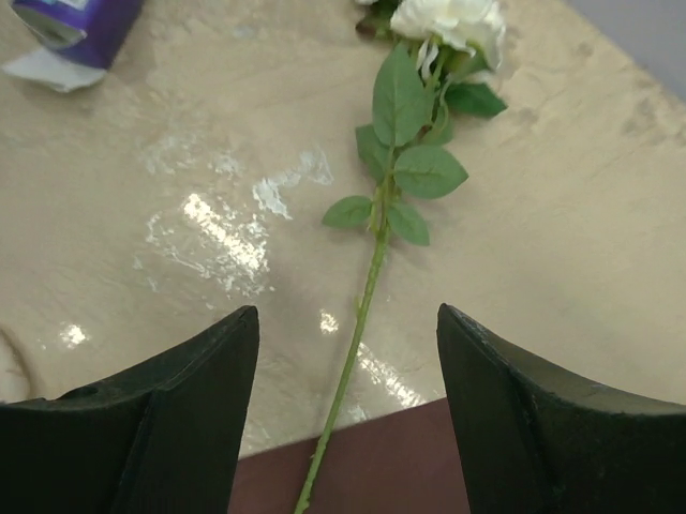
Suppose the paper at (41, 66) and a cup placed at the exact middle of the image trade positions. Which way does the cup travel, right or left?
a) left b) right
a) left
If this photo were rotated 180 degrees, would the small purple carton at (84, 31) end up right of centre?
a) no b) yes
b) yes
